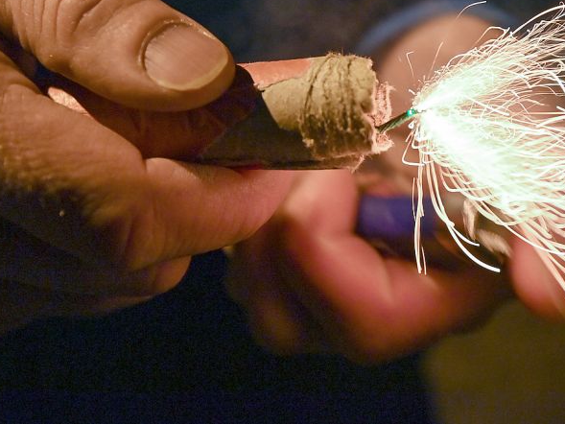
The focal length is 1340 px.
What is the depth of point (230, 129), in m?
0.280
